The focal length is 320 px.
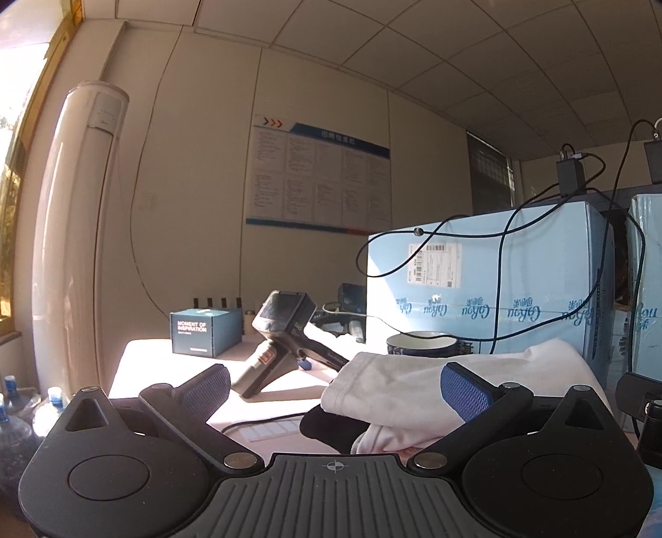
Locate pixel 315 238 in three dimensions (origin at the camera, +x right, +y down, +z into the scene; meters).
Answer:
(-0.103, -0.208, 2.192)

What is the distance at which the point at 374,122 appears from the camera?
2.497 metres

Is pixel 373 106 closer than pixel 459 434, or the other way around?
pixel 459 434

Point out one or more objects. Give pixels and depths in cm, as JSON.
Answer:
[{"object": "table", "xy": [162, 357], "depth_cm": 61.1}, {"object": "bowl", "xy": [420, 342], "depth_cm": 46.9}, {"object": "white folded garment", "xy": [423, 387], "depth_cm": 23.6}, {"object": "black garment", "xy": [331, 427], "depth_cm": 23.8}, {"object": "small blue box", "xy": [205, 338], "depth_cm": 65.4}]

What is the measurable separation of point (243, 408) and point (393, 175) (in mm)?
2464

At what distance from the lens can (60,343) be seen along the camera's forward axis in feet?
3.160

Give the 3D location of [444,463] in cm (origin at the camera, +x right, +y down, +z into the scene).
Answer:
(2.4, 4.1, 5.7)

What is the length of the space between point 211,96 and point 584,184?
211.7 centimetres

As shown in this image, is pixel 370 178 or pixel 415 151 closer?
pixel 370 178

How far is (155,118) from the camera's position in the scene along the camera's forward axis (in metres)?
1.634

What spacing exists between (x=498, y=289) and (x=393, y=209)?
2.223 metres

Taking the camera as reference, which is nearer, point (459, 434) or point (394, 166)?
point (459, 434)

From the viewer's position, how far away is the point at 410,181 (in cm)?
267.4

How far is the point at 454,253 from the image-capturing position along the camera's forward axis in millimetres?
494

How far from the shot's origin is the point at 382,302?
655 millimetres

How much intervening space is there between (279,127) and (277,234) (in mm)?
755

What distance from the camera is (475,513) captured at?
0.134 feet

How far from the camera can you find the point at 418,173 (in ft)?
8.943
